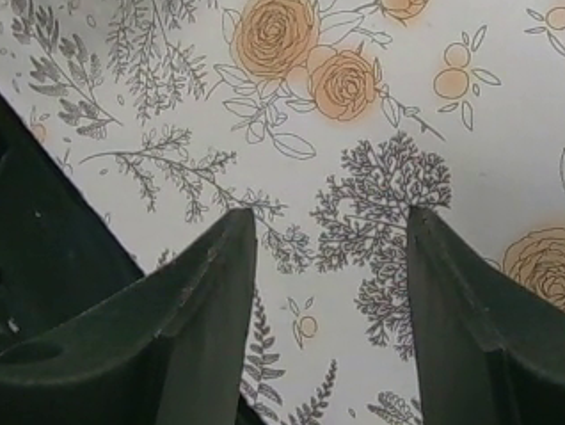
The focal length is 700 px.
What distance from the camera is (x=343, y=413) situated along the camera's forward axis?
251 millimetres

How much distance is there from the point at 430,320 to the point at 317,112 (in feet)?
0.530

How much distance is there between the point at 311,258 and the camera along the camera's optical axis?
26.3 centimetres

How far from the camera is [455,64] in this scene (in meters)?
0.238

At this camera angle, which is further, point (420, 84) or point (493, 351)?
point (420, 84)

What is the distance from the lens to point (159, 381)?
2.97 inches

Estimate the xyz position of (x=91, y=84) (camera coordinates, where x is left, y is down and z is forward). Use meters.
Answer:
(0.090, -0.061, 0.332)

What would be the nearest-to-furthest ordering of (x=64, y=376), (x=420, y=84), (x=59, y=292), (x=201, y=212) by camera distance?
(x=64, y=376), (x=420, y=84), (x=201, y=212), (x=59, y=292)

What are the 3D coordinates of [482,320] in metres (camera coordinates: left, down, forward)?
(-0.025, 0.013, 0.086)

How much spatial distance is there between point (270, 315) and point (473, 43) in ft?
0.409

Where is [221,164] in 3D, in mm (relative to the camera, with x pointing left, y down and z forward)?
(25, -20, 288)

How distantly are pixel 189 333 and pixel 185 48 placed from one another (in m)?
0.233

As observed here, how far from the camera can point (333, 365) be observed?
25.5 cm

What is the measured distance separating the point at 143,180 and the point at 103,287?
1.98 inches

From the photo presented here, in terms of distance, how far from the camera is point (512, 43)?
0.228 m

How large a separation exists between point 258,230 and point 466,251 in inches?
6.54

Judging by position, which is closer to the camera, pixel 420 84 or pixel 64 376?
pixel 64 376

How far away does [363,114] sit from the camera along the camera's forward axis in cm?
25.6

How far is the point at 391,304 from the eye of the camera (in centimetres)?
24.5

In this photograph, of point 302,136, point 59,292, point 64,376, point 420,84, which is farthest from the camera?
point 59,292

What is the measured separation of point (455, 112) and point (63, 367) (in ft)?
0.630

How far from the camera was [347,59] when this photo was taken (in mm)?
261

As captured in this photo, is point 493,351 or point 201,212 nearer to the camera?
point 493,351
